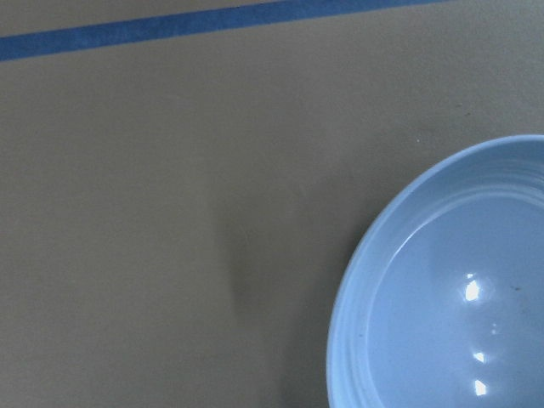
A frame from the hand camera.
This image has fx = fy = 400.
**Question:** What distance is point [68, 236] from the camera at?
**Answer:** 17.1 centimeters, roughly.

**Question:** Guess how far point [354, 77] is from the lens.
**Answer:** Estimated at 18.9 centimeters.

**Question:** Point [305, 138] — depth?
**Answer:** The camera is 18.7 centimeters from point [305, 138].

**Question:** Which sits closer to the camera, point [35, 210] or point [436, 369], in this frame?
**Answer:** Point [35, 210] is closer to the camera.

